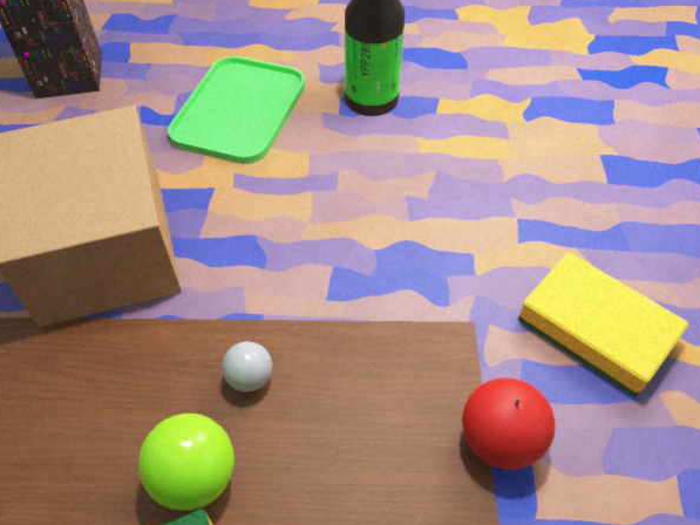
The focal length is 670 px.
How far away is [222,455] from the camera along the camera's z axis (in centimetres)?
45.8

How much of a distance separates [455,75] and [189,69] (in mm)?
314

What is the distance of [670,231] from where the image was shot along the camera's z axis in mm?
647

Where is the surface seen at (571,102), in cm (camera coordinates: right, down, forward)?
(24.5, -17.7, 75.8)

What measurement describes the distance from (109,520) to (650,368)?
423 millimetres

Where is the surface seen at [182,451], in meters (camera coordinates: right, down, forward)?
(-0.112, 0.127, 0.444)

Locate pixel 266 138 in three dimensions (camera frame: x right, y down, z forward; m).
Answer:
(-0.090, -0.133, 0.720)

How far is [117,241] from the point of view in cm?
52.7

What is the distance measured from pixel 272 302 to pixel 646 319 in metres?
0.312

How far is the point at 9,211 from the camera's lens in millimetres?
536

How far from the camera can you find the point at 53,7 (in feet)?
2.245

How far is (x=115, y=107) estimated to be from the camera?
75.7 cm

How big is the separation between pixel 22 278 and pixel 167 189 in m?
0.193

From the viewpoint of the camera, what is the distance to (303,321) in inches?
22.98

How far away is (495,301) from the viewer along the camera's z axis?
0.598 m

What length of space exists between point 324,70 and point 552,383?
450 millimetres

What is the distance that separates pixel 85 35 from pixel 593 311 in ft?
1.978

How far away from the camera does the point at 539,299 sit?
56.5cm
